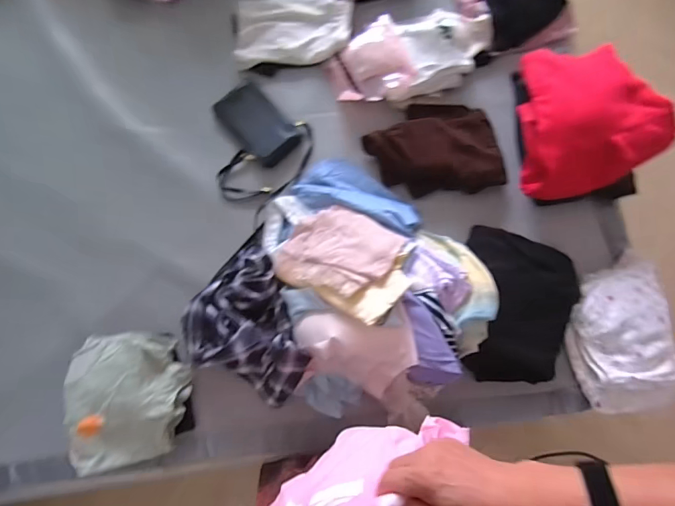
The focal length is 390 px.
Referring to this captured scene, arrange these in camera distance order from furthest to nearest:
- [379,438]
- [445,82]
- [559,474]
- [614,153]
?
[445,82] → [614,153] → [379,438] → [559,474]

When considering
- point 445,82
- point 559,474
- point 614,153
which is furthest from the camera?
point 445,82

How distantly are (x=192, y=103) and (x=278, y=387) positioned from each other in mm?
770

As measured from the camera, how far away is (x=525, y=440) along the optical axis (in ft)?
3.956

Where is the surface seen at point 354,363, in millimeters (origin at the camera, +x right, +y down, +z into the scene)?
(31, 199, 709)

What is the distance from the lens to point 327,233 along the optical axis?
75.6 centimetres

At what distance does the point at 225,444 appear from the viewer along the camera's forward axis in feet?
2.566

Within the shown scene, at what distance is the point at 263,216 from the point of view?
2.679ft

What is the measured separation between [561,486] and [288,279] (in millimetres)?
525

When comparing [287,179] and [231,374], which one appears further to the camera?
[287,179]

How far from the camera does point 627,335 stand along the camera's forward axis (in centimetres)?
74.3

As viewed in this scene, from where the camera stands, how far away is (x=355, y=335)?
69.1 cm

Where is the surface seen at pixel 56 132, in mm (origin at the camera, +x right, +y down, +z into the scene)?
(-632, -271, 888)

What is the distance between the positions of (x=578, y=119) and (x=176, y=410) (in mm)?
917

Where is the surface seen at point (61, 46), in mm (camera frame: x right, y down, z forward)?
(-632, -473, 903)

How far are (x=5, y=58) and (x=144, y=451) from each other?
2.868ft

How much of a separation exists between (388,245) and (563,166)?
36.7 centimetres

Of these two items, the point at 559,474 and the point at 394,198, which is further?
the point at 394,198

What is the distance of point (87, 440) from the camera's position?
683 mm

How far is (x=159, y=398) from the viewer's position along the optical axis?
710 millimetres

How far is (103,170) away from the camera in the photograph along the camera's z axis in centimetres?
94.1

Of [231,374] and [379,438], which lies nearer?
[379,438]

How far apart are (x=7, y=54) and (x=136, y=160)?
0.321m
